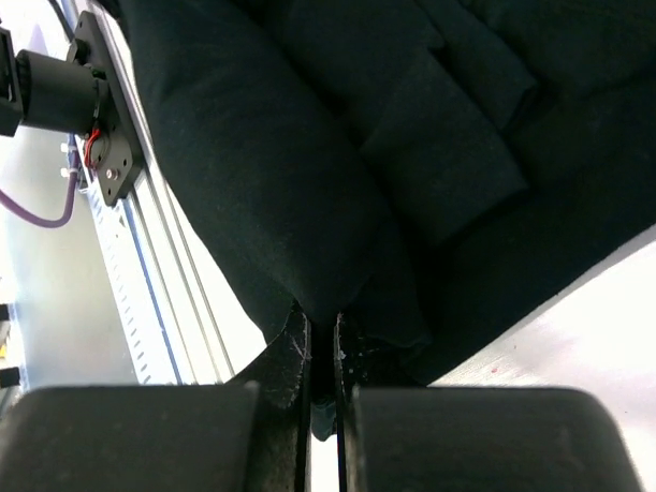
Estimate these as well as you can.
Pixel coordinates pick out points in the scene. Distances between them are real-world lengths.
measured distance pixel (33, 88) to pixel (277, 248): 31.7 cm
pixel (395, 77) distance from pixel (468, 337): 11.4 cm
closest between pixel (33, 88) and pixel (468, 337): Pixel (468, 337)
